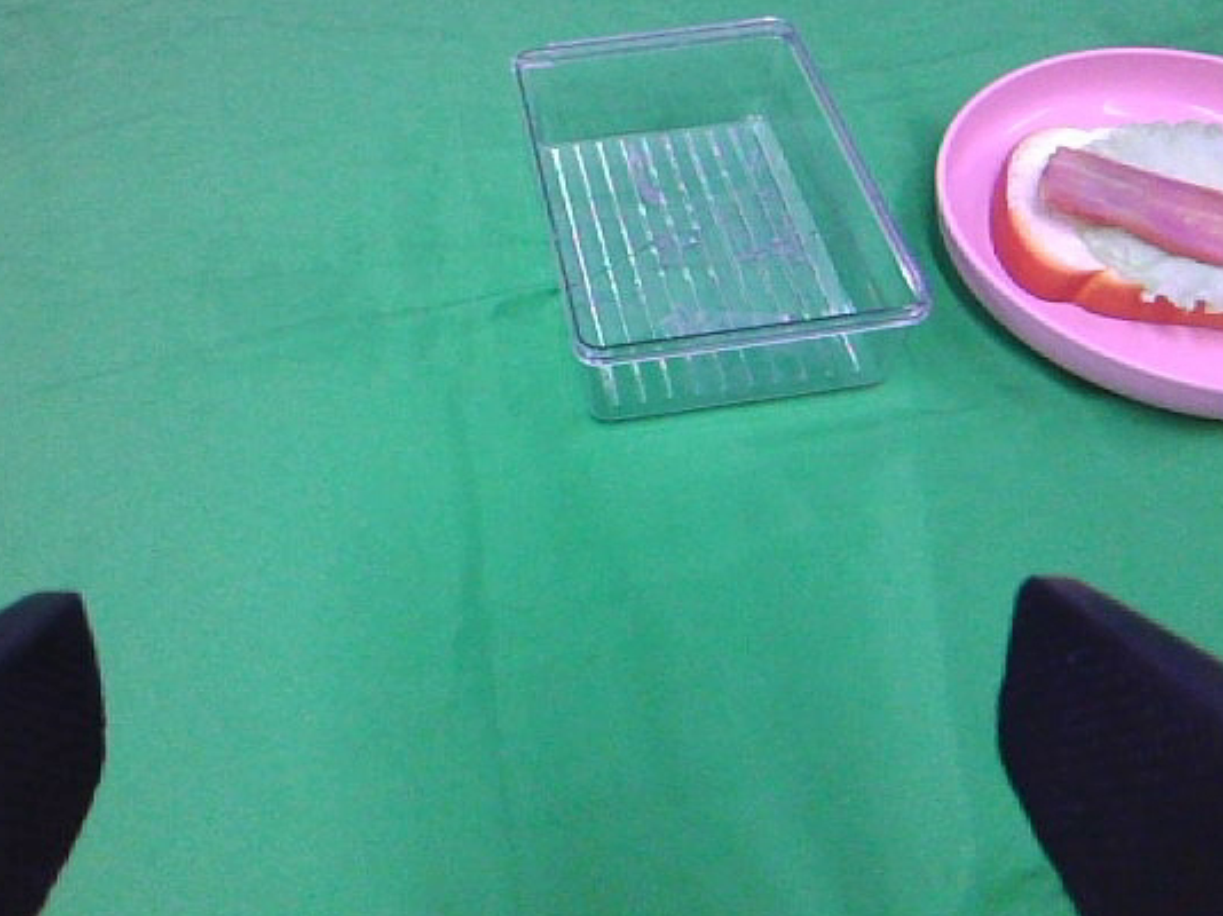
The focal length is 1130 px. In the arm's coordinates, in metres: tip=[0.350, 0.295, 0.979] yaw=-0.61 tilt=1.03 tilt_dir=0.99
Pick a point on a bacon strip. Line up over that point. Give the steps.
Bacon strip: pixel (1203, 223)
Going straight down, the gripper lands: below the picture
Offset right in the picture ≈ 0.263 m
Offset up in the picture ≈ 0.284 m
Picture right, in the arm's axes = (cos(yaw), sin(yaw)) = (cos(-0.61), sin(-0.61)) = (0.820, -0.573)
Picture up, in the arm's axes = (-sin(yaw), cos(yaw)) = (0.573, 0.820)
Move = offset right · picture right + offset up · picture up = 0.263 · (0.820, -0.573) + 0.284 · (0.573, 0.820) = (0.378, 0.082) m
Target = tip + move = (0.350, 0.295) + (0.378, 0.082) = (0.728, 0.377) m
Length of the move = √(0.378² + 0.082²) = 0.387 m
Lined up before the move (within 0.02 m)? 0.387 ≥ 0.02, so no
